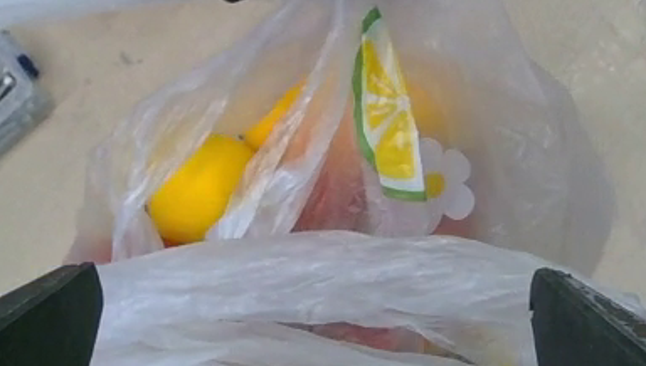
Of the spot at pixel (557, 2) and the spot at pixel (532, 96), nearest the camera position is the spot at pixel (532, 96).
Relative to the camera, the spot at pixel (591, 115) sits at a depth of 39 cm.
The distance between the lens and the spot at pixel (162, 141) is 26 cm.
